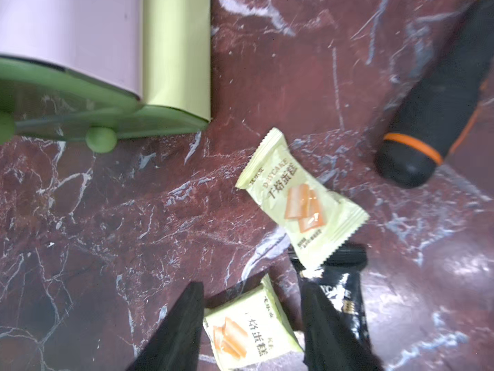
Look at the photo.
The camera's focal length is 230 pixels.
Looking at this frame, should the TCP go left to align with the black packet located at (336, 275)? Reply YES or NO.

NO

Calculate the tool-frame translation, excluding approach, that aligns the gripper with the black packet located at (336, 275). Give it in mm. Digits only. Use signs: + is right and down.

(57, 49)

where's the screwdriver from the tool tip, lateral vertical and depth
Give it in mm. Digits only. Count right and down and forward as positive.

(99, -48, 61)

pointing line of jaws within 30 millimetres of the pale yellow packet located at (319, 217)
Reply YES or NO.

NO

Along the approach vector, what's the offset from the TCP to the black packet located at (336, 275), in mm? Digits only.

48

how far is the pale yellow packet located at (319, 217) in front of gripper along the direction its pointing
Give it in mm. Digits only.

65

